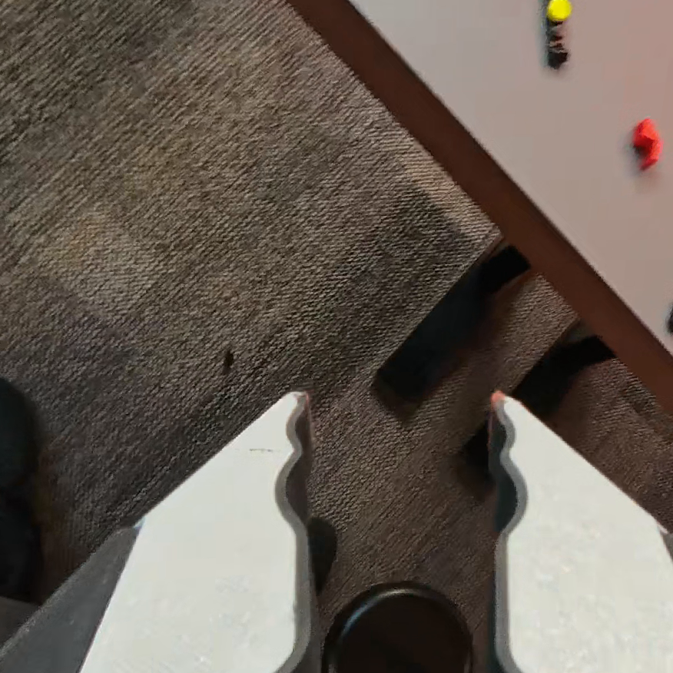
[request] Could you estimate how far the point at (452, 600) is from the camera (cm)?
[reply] approx. 94.1cm
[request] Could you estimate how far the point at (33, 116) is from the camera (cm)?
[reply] approx. 98.4cm
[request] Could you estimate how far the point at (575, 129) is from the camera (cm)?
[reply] approx. 27.0cm
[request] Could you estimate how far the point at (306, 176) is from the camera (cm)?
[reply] approx. 104.0cm
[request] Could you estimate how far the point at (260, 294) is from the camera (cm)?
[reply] approx. 99.0cm
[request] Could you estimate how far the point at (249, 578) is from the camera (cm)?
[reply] approx. 8.1cm
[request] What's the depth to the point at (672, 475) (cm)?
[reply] approx. 105.0cm
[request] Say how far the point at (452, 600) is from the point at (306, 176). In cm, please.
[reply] approx. 71.4cm
